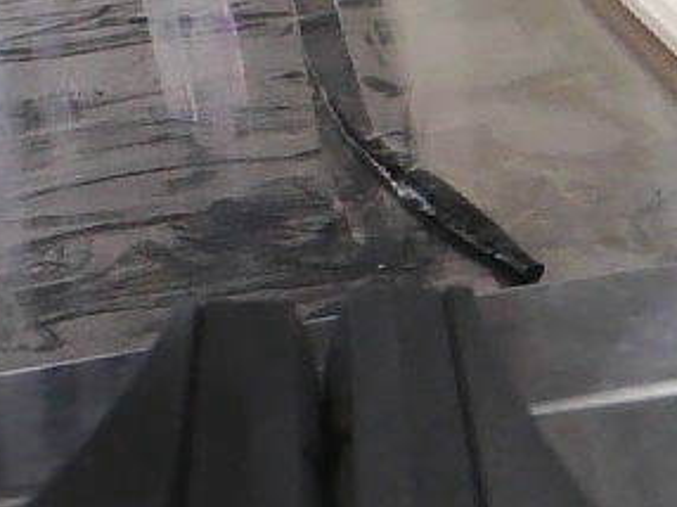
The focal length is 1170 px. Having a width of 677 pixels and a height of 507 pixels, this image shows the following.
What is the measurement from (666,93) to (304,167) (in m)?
0.11

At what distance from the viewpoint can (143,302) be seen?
28.4 centimetres

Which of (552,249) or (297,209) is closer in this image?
(552,249)

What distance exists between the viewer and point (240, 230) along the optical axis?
30.7 centimetres

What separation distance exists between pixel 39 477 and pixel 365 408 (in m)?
0.13

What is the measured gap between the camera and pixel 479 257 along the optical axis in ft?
0.92

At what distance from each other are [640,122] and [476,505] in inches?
10.23

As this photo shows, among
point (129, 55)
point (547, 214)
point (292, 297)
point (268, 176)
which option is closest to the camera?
point (292, 297)

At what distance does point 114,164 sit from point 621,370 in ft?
0.60

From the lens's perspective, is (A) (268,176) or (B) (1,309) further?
(A) (268,176)

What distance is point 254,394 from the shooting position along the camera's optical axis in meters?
0.10

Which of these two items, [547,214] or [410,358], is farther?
[547,214]

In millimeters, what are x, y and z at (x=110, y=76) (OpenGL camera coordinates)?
(-81, 62, -409)

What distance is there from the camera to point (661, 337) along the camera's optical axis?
221 mm

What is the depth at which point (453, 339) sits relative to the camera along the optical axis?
0.11 metres

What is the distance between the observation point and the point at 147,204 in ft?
1.07

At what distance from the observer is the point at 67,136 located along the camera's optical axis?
1.218 ft

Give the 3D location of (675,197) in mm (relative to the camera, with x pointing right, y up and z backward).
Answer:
(83, 14, -292)

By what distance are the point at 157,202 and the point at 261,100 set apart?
66 mm

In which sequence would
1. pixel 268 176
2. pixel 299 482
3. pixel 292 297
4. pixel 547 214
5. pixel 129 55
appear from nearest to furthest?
pixel 299 482
pixel 292 297
pixel 547 214
pixel 268 176
pixel 129 55

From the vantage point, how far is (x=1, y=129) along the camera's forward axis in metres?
0.38

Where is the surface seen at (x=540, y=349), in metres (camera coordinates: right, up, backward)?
(0.037, -0.017, -0.221)

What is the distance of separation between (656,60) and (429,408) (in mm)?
287
